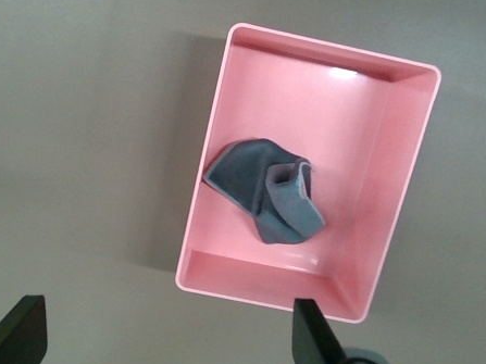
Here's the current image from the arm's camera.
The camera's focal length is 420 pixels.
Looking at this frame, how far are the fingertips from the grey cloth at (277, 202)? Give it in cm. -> 36.3
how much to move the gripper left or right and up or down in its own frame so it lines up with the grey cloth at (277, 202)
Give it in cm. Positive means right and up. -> (10.7, -3.9)
